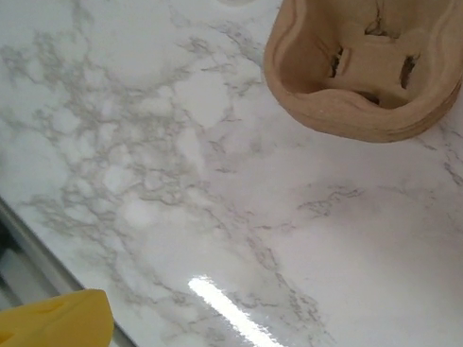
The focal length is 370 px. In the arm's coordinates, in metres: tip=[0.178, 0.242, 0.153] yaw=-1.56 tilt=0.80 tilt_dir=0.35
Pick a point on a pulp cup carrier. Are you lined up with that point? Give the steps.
Pulp cup carrier: pixel (373, 41)
Going straight down, the gripper lands at: (369, 297)
Offset right in the picture: about 0.018 m
Offset up in the picture: about 0.154 m
Picture right, in the arm's axes = (cos(yaw), sin(yaw)) = (cos(-1.56), sin(-1.56)) = (0.011, -1.000)
Picture up, in the arm's axes = (-sin(yaw), cos(yaw)) = (1.000, 0.011)
Move = offset right * picture right + offset up * picture up = 0.018 * (0.011, -1.000) + 0.154 * (1.000, 0.011) = (0.154, -0.016) m
Target = tip + move = (0.178, 0.242) + (0.154, -0.016) = (0.332, 0.226) m
Length of the move = sqrt(0.154^2 + (-0.016)^2) = 0.155 m
Lined up (within 0.02 m)? 0.155 >= 0.02, so no
